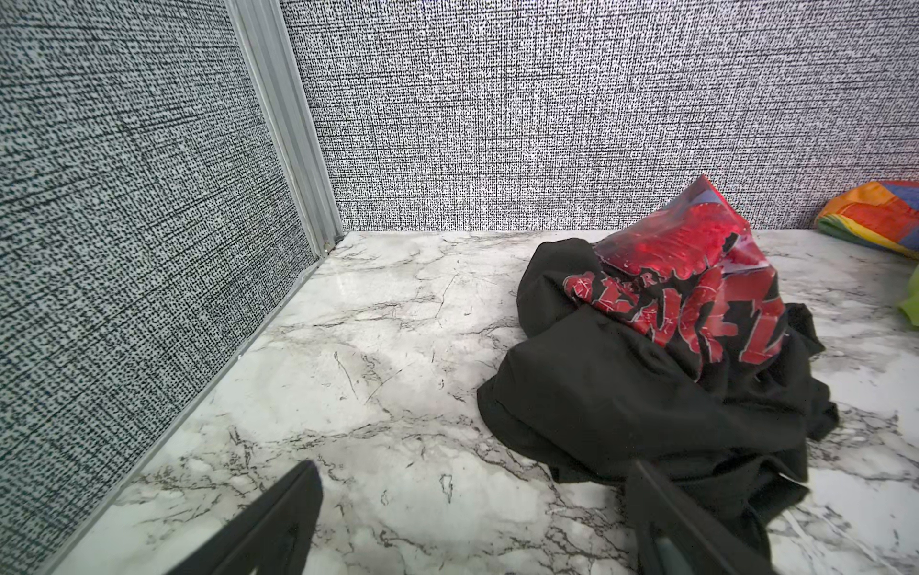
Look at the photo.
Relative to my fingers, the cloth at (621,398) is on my right.
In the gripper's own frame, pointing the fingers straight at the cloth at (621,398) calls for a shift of 8cm to the right and 3cm down.
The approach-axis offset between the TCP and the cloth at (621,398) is 6cm.
